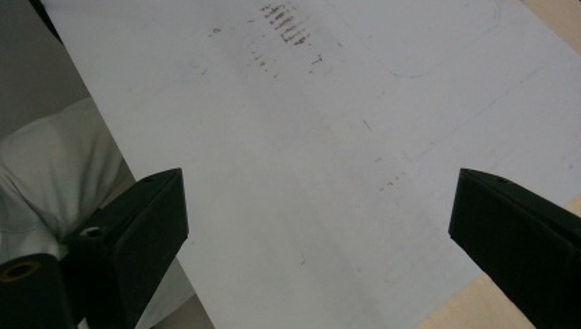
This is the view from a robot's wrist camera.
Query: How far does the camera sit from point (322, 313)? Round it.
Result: Along the camera's viewing axis, point (322, 313) is 27 cm out.
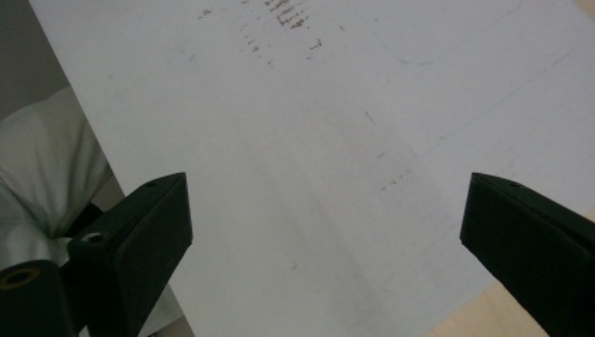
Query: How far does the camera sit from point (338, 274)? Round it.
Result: Along the camera's viewing axis, point (338, 274) is 26 cm out.
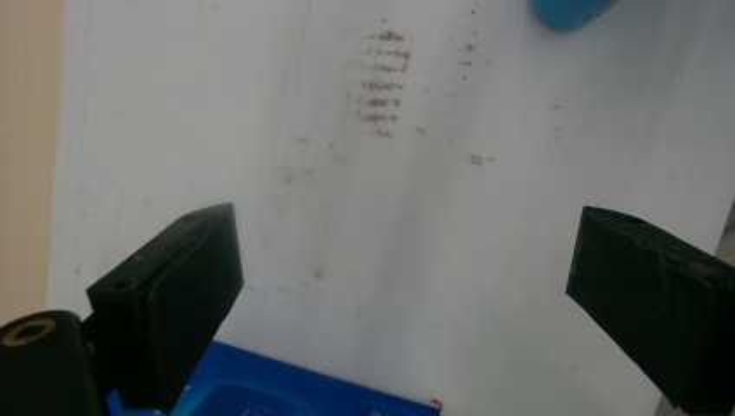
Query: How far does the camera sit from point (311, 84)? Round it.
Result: Along the camera's viewing axis, point (311, 84) is 27 cm out.
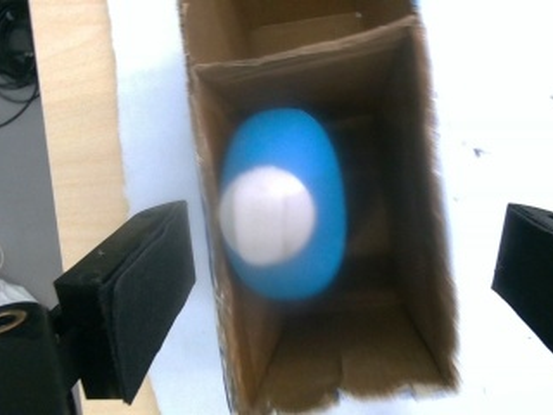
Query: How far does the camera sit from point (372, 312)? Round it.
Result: Along the camera's viewing axis, point (372, 312) is 28 cm out.
